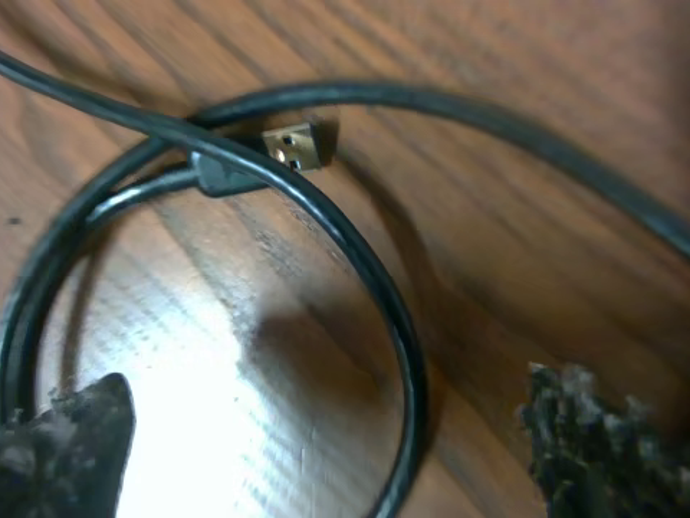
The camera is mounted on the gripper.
Can you tell how far pixel (419, 438) is from the camera? Answer in a sentence.
=> In this image, the depth of pixel (419, 438) is roughly 11.5 centimetres.
Tell me how far it is between pixel (291, 33) and pixel (316, 230). Answer in a sentence.
=> A straight line from pixel (291, 33) to pixel (316, 230) would be 5.4 centimetres long.
How far is pixel (197, 399) from me, looking through this camera? Answer in a sentence.
=> From where the picture was taken, pixel (197, 399) is about 12.6 centimetres away.
Now find how far pixel (197, 399) is from pixel (76, 347). Answer in a sentence.
=> From pixel (76, 347) to pixel (197, 399) it is 4.1 centimetres.
From pixel (557, 266), how far is pixel (365, 43)? Answer in a sentence.
=> The vector from pixel (557, 266) to pixel (365, 43) has a length of 7.4 centimetres.
Camera-to-pixel (557, 266) range? Answer in a sentence.
=> The camera sees pixel (557, 266) at a depth of 11.4 centimetres.
